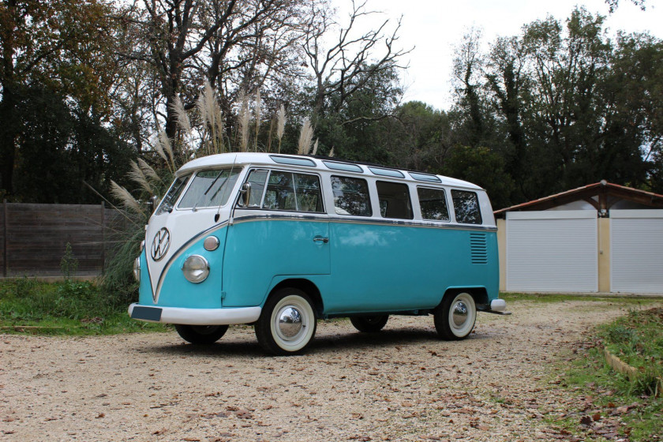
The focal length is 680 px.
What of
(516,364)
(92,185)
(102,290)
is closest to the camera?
(516,364)

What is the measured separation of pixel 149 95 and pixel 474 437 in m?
28.5

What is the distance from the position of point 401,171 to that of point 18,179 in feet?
77.7

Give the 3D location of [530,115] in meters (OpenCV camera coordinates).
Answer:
(12.88, -6.81, 43.66)

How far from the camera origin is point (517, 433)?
192 inches

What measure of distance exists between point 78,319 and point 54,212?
10634 mm

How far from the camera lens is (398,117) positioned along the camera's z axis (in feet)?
113

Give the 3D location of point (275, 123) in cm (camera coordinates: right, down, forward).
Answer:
(-184, -323, 2239)

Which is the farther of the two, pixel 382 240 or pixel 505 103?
pixel 505 103

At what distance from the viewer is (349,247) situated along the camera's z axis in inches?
356

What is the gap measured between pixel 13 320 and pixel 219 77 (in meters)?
18.7

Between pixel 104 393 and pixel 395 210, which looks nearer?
pixel 104 393

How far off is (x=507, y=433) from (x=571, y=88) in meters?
42.0

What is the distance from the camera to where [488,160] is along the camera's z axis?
39.2m

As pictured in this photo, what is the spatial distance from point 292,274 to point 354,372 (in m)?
1.59

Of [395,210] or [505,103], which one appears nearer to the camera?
[395,210]

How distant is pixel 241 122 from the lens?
40.9ft

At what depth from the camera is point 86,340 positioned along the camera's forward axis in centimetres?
997

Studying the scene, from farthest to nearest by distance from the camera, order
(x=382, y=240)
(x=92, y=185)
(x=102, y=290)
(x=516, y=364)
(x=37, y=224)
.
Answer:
(x=92, y=185)
(x=37, y=224)
(x=102, y=290)
(x=382, y=240)
(x=516, y=364)

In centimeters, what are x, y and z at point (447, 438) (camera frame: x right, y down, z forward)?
(82, 153, 477)

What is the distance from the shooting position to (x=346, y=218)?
9.03 meters

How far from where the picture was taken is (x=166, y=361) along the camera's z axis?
25.7 ft

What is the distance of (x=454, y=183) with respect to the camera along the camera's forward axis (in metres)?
11.0
